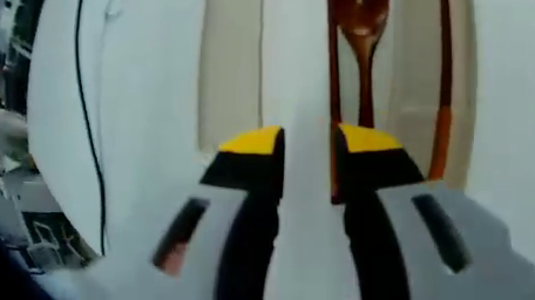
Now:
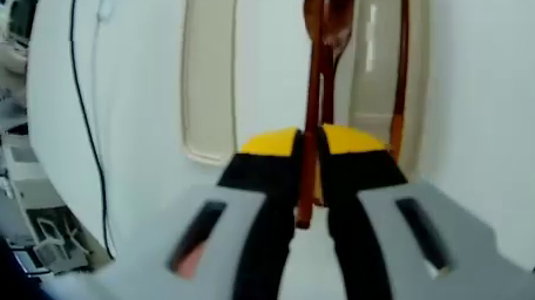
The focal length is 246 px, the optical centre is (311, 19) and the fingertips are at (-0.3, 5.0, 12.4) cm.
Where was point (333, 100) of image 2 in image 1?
[372, 93]
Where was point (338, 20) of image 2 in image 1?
[370, 10]
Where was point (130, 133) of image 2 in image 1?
[137, 135]
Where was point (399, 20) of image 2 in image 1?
[439, 12]
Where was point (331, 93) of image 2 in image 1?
[369, 85]
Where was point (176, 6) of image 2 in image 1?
[194, 0]
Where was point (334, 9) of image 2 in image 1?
out of view
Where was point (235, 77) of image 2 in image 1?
[260, 74]
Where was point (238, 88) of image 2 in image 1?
[264, 85]
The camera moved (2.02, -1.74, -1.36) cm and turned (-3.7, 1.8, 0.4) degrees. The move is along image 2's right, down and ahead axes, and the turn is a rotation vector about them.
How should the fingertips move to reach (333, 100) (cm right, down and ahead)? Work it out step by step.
Match in image 1: (372, 93)
Lens distortion: too large to triangulate
Estimated depth ≈ 16.4 cm
Right of the camera ≈ 1.5 cm
Down from the camera ≈ 5.6 cm
Offset = (right, down, depth) - fingertips = (1.5, 5.6, 16.4) - (-0.3, 5.0, 12.4) = (1.8, 0.6, 4.0) cm
Between the fingers? no
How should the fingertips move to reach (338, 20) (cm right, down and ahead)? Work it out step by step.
Match in image 1: (370, 10)
Lens distortion: small
Without the rotation = (370, 10) rotated by (3.7, -1.8, -0.4) degrees = (362, -6)
Disparity in y = -6 - 20 = -26 px
Pixels from centre = -6 - 19 = -25 px
Depth = (focal length * move down - pixels from centre * move ahead) / disparity = (246 * (-1.74) - (-25) * (-1.36)) / (-26) = (-428.04 - 34) / (-26) = -462.04 / (-26) = 17.8 cm
Right of the camera = (x - centre x) * depth / focal length = (338 - 311) * 17.8 / 246 = 2.0 cm
Down from the camera = (y - centre y) * depth / focal length = (20 - 19) * 17.8 / 246 = 0.1 cm
Offset = (right, down, depth) - fingertips = (2.0, 0.1, 17.8) - (-0.3, 5.0, 12.4) = (2.3, -4.9, 5.4) cm
Between the fingers? no
